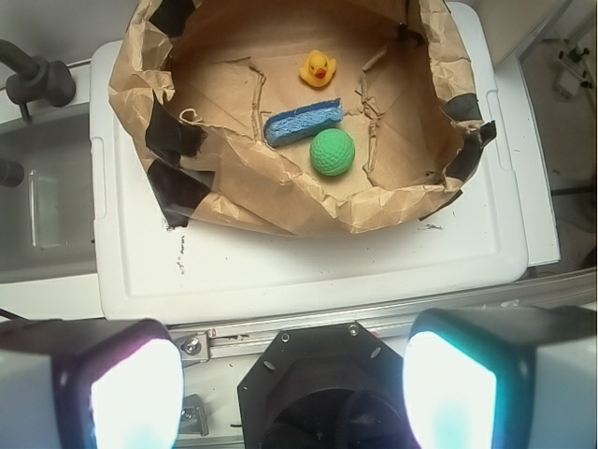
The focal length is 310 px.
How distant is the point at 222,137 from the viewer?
0.569 feet

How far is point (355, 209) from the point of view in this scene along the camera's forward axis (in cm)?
18.0

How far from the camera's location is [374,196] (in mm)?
182

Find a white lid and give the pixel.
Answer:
[281, 271]

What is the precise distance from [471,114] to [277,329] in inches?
9.16

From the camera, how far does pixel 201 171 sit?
0.20 metres

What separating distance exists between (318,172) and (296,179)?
4.65 inches

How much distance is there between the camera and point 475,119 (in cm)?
19.1

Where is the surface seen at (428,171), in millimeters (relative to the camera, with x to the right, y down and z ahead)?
(134, -53, 283)

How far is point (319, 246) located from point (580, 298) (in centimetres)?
28.1

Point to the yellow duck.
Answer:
(318, 68)

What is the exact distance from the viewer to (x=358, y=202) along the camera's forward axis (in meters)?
0.18

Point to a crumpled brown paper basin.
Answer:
[281,200]

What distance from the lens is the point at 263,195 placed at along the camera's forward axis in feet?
0.65

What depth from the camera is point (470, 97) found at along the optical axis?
0.19 metres

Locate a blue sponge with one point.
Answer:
(301,123)

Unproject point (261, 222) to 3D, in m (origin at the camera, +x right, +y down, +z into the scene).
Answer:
(-0.017, -0.005, 0.229)

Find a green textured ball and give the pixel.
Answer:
(334, 152)
